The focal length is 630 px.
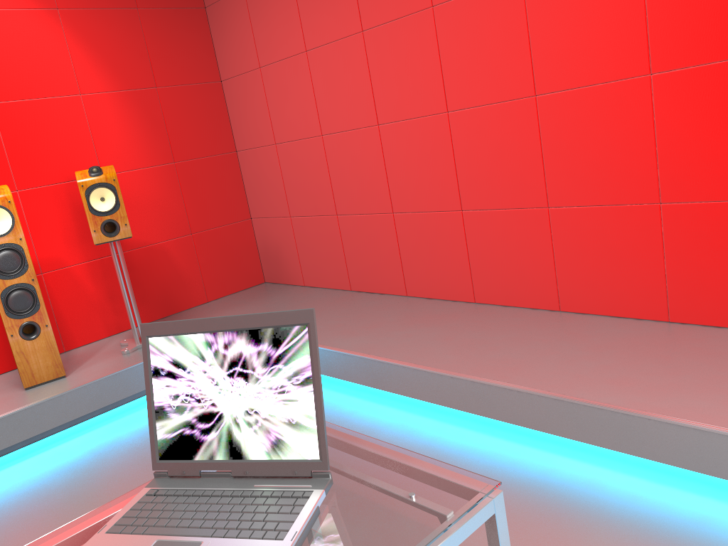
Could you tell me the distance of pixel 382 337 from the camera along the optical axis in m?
3.08

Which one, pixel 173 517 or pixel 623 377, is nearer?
pixel 173 517

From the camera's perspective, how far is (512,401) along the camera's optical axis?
230cm

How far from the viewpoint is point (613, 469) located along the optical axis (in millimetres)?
2112

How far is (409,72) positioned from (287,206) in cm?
145

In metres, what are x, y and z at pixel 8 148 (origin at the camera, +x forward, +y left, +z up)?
(3.61, 2.03, 0.71)

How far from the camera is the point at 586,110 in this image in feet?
8.59

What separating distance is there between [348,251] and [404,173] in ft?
2.43

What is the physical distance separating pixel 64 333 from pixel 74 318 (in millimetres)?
102

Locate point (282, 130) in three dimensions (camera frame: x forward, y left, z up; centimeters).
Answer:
(414, 53, 94)

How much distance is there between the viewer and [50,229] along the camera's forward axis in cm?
378

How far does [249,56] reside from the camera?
418 cm

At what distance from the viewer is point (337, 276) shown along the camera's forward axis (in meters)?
4.16

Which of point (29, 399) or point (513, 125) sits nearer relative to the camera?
point (513, 125)

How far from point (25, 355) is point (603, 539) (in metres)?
2.84

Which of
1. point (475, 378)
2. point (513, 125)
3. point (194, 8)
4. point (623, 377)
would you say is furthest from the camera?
point (194, 8)

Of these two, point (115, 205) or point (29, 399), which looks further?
point (115, 205)

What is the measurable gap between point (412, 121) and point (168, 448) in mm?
2543

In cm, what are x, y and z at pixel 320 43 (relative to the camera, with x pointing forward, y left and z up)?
(366, 25, 133)

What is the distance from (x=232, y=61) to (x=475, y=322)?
2.58 meters

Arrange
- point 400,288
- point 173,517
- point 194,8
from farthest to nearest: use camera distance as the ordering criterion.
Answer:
point 194,8 > point 400,288 > point 173,517

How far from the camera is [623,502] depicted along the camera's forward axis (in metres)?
1.93

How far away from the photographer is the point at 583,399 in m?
2.09
